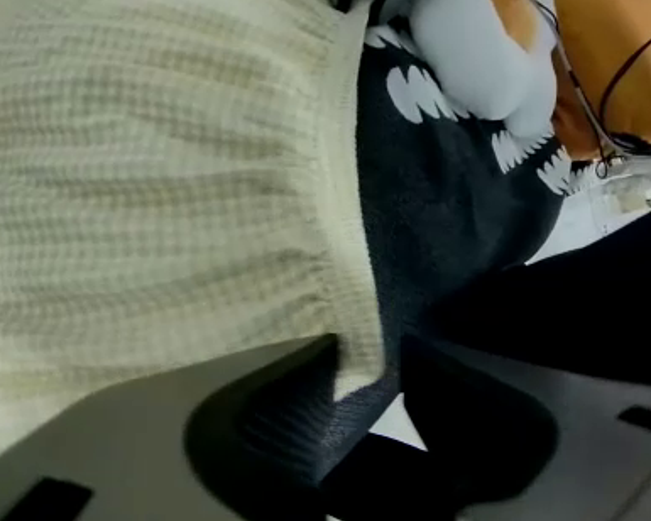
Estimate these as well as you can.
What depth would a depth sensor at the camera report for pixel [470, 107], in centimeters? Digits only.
17.8
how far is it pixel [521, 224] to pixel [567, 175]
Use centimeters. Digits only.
13.1
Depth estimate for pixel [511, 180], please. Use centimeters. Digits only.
21.2
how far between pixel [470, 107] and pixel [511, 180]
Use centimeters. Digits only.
9.2
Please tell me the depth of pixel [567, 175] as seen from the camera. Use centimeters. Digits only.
22.5
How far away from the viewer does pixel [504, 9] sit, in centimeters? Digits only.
13.6
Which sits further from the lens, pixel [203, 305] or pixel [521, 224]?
pixel [521, 224]
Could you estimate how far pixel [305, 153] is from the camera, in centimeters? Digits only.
11.6
